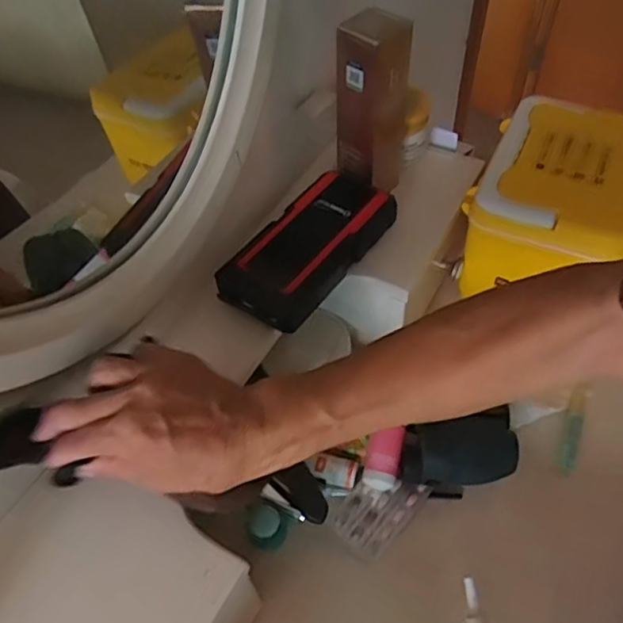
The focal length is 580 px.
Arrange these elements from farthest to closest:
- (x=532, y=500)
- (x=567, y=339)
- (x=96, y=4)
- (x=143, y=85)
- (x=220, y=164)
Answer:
1. (x=96, y=4)
2. (x=143, y=85)
3. (x=532, y=500)
4. (x=220, y=164)
5. (x=567, y=339)

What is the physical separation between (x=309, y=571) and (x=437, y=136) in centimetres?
46.2

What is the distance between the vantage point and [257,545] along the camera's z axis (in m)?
0.496

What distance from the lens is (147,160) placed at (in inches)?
30.38

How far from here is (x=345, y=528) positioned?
52.0cm

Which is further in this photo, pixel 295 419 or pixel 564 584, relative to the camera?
pixel 564 584

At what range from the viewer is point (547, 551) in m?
0.526

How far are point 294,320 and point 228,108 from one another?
18.4cm

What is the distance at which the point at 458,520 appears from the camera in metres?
0.532

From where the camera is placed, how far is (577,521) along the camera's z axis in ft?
1.739

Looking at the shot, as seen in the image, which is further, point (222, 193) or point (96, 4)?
point (96, 4)

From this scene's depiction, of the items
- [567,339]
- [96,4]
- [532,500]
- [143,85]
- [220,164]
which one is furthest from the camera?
[96,4]

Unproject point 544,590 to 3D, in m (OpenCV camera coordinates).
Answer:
(0.207, 0.247, 0.514)

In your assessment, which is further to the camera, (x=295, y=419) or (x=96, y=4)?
(x=96, y=4)

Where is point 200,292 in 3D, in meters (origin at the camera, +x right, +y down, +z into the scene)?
(-0.096, -0.016, 0.501)

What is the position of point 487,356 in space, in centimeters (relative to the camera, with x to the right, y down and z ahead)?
(10.1, 2.6, 33.5)

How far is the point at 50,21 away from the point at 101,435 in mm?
2016

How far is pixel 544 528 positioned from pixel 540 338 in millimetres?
286

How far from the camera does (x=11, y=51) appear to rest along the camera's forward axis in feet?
6.776

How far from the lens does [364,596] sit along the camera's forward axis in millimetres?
502

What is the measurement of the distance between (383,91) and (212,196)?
0.177m

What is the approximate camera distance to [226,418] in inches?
13.55

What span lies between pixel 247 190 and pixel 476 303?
24.7 centimetres
